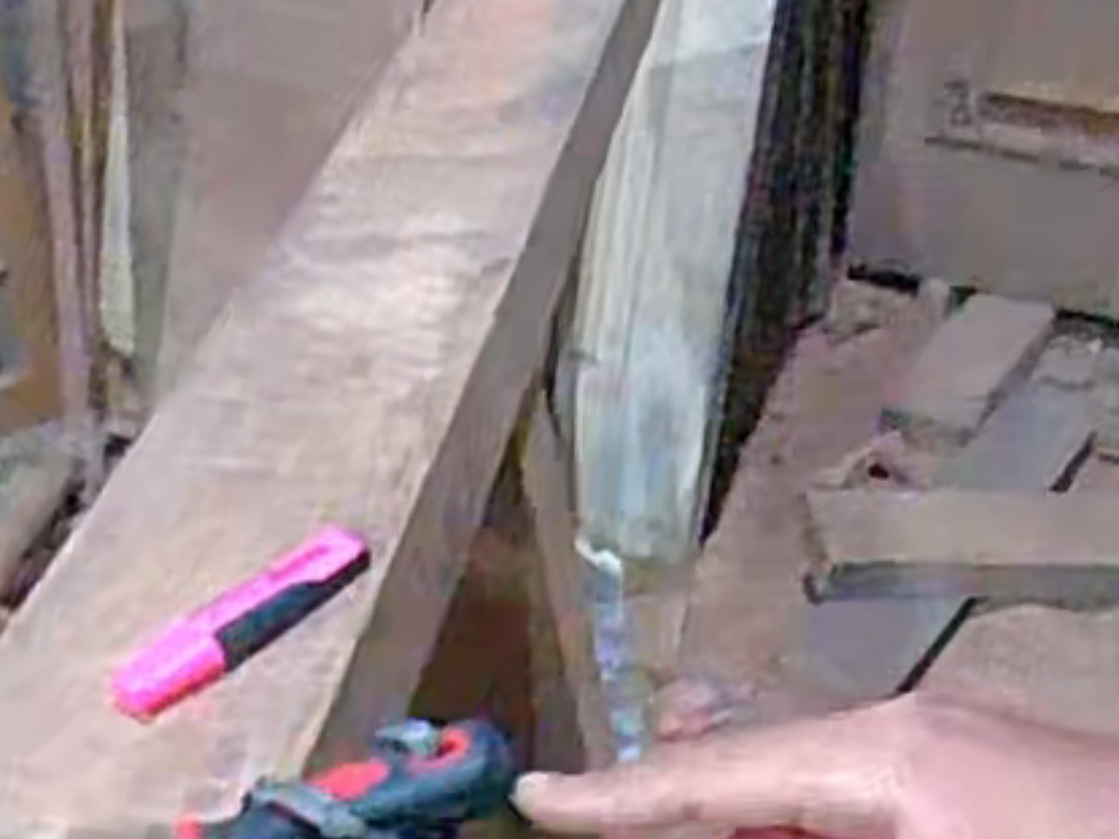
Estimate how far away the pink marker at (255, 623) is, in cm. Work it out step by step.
Edge pixels: (112, 702), (368, 546)
Real span across the view ≈ 11.2 cm
Span in pixels = √((368 - 112)² + (702 - 546)²) = 300 px
Focal length ≈ 1720 px
Depth = focal length × real span / span in pixels = 1720 × 11.2 / 300 = 64.2 cm
